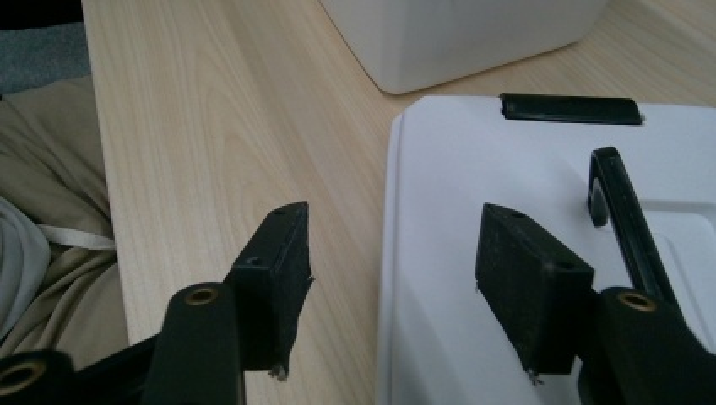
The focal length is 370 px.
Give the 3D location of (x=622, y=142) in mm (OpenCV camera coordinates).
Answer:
(128, -29, 175)

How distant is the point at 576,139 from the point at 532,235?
12.2 cm

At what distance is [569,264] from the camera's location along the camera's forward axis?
70mm

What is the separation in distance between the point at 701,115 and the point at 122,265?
29.6 centimetres

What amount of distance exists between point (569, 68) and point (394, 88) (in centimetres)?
12.5

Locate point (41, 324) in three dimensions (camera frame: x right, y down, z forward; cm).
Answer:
(-20.8, 8.0, 24.0)

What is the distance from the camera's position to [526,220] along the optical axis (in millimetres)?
90

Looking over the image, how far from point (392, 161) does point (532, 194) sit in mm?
66

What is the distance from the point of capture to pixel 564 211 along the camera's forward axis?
0.16 m

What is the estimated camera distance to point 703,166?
6.62 inches

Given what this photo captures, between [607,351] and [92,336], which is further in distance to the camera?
[92,336]

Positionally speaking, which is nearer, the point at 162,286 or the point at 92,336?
the point at 162,286

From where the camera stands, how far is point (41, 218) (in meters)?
0.29

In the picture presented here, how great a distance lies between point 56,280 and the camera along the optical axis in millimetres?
265

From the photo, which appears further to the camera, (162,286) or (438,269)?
(162,286)

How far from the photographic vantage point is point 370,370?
0.496ft

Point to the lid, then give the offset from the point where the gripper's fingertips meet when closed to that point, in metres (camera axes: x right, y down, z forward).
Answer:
(448, 223), offset (0.030, 0.000, 0.042)

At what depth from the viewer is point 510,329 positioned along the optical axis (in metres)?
0.08
